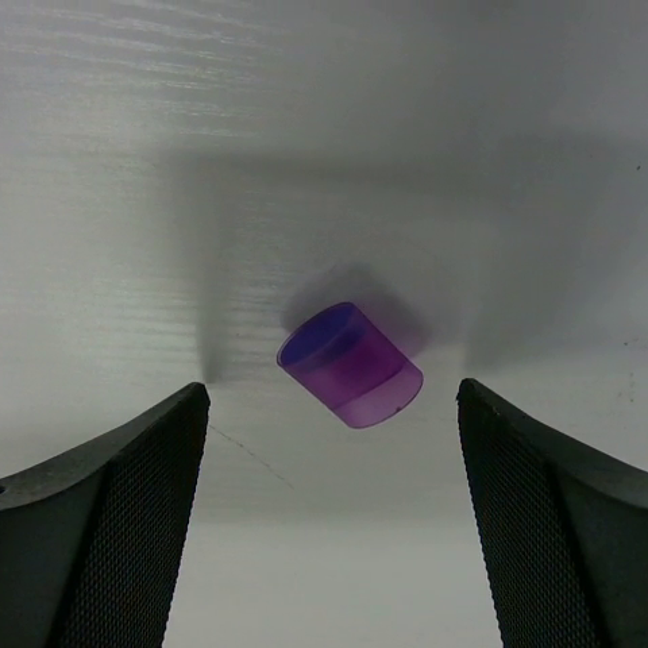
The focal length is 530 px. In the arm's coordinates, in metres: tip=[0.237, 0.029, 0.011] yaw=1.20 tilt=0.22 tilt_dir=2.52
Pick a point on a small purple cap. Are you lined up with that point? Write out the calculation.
Small purple cap: at (336, 354)
Where the gripper would land: (328, 392)
Offset right in the image: about 0.002 m
Offset up in the image: about 0.019 m
Image right, in the arm's axes = (cos(yaw), sin(yaw)) = (cos(1.20), sin(1.20)) = (0.362, 0.932)
Image up, in the arm's axes = (-sin(yaw), cos(yaw)) = (-0.932, 0.362)
Move = offset right * image right + offset up * image up = 0.002 * (0.362, 0.932) + 0.019 * (-0.932, 0.362) = (-0.017, 0.009) m
New position = tip + move = (0.237, 0.029) + (-0.017, 0.009) = (0.220, 0.038) m
Length of the move = sqrt((-0.017)^2 + 0.009^2) = 0.019 m
Lined up (within 0.02 m)? 0.019 < 0.02, so yes
